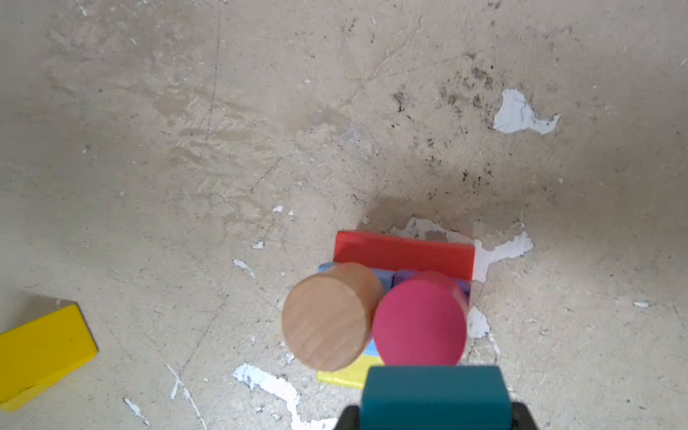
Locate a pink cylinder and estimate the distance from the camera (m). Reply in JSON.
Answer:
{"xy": [421, 323], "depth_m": 0.130}

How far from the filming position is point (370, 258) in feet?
0.593

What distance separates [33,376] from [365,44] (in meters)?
0.221

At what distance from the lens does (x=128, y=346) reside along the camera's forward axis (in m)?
0.250

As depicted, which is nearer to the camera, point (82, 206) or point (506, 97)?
point (506, 97)

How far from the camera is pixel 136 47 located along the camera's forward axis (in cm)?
25.3

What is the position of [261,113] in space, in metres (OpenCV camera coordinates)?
(-0.040, -0.050, 0.231)

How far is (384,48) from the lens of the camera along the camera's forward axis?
0.696ft

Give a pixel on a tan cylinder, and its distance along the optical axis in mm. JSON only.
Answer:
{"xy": [329, 317], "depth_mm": 139}

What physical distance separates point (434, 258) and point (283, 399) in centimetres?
10.8

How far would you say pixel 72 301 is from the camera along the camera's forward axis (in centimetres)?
26.0

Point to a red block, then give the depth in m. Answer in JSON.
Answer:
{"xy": [404, 253], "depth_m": 0.177}

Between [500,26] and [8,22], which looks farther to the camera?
[8,22]

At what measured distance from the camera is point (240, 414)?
23.1cm

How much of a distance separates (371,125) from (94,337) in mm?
180

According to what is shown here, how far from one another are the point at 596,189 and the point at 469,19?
100mm

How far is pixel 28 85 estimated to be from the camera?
27.2 cm

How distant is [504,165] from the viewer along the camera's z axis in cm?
19.3

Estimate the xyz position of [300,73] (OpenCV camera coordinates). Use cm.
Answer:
(-2.0, -6.9, 22.5)
